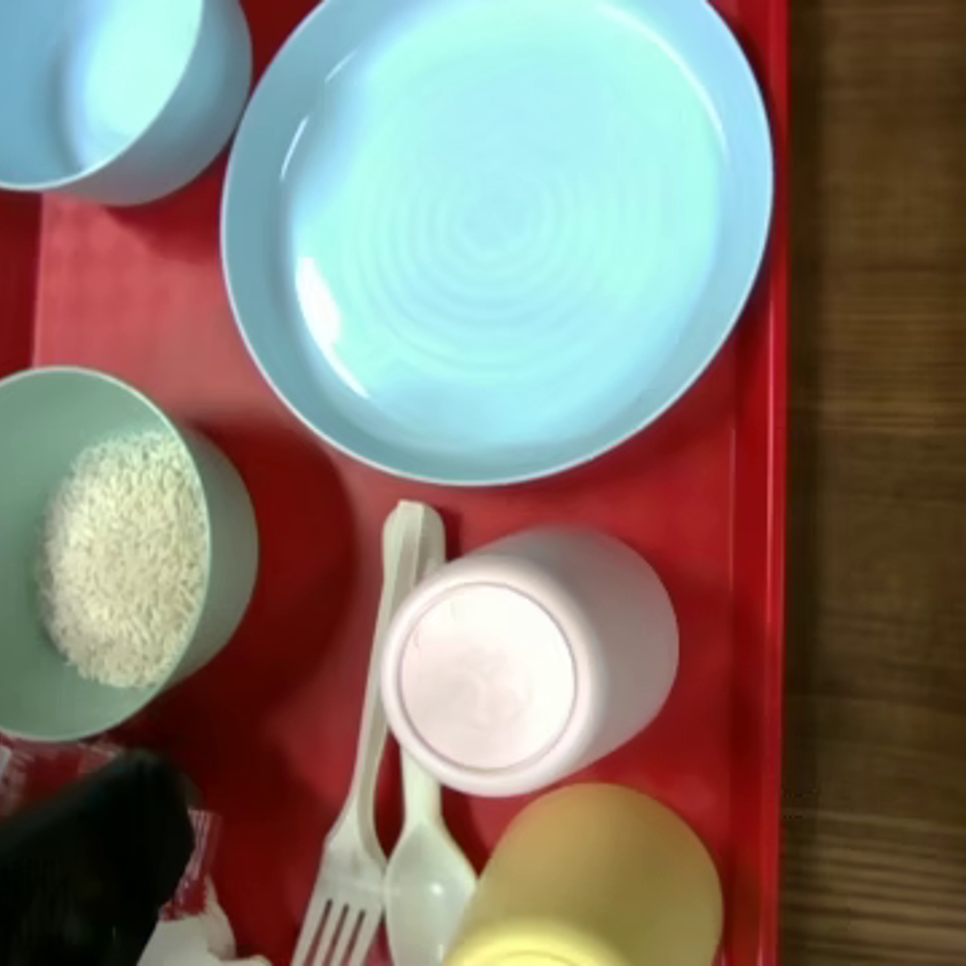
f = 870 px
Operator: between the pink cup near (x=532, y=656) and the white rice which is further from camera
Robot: white rice
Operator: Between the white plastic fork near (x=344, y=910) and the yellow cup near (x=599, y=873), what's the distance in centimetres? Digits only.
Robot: 11.4
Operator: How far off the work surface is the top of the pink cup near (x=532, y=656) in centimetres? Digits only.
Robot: 8.9
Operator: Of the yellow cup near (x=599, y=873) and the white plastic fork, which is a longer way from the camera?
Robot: white plastic fork
